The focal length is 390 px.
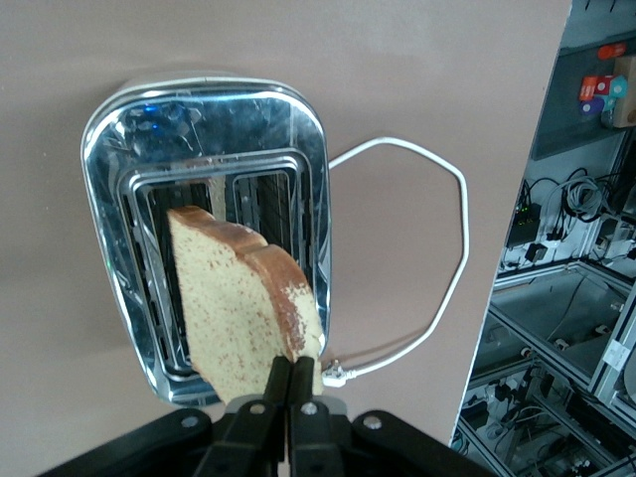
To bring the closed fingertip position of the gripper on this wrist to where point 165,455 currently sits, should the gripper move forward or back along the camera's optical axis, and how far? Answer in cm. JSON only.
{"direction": "back", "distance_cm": 6.6}

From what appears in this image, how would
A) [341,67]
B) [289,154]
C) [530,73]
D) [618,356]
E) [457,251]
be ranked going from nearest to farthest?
[289,154], [341,67], [530,73], [457,251], [618,356]

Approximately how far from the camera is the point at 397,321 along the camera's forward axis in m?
0.63

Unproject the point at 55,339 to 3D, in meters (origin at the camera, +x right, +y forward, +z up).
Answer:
(-0.296, 0.424, -0.111)

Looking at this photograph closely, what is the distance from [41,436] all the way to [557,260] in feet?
6.75

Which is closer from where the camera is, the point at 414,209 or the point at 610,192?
the point at 414,209

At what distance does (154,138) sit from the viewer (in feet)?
0.71

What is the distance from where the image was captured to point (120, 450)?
97 millimetres

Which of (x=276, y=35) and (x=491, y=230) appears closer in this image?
(x=276, y=35)

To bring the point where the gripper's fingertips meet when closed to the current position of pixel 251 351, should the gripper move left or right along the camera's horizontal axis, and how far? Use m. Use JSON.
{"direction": "left", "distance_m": 0.022}

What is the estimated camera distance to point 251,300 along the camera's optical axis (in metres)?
0.17

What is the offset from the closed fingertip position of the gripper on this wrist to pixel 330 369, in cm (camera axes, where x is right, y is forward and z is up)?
(2.6, 43.7, -14.2)

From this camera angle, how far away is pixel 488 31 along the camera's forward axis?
1.578ft

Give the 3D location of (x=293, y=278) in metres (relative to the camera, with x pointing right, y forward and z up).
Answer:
(-0.011, 0.164, -0.016)

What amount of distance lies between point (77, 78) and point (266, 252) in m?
0.30

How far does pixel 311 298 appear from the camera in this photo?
16.3 cm

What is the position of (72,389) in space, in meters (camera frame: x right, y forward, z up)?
(-0.298, 0.456, -0.178)

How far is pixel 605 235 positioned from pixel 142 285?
2.27 meters

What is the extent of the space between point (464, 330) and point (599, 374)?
0.78 meters

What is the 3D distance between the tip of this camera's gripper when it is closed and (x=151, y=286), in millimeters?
139

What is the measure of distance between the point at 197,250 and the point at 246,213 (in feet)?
0.25

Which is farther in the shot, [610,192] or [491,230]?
[610,192]

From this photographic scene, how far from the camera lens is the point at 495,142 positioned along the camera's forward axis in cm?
55.7

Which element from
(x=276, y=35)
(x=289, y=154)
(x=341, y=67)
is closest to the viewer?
(x=289, y=154)

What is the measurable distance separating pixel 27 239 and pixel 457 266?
577 mm

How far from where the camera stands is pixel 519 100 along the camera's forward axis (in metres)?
0.54

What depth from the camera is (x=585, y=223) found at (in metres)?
1.82
